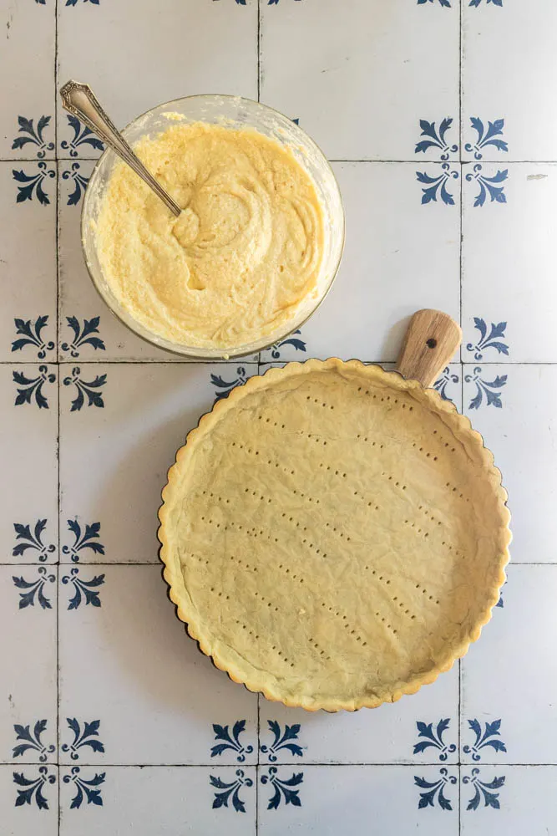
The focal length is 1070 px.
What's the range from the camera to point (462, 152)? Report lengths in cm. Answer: I'd estimate 84.1 centimeters.
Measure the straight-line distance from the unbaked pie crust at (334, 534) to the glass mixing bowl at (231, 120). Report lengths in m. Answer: Roughly 0.320 meters in a straight line.
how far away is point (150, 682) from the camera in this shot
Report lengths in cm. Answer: Close to 84.3 centimeters.
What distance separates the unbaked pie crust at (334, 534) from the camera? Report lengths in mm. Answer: Its depth is about 823 millimeters.
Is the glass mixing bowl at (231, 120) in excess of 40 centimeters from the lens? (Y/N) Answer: Y
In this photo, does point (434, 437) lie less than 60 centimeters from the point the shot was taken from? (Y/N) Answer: N
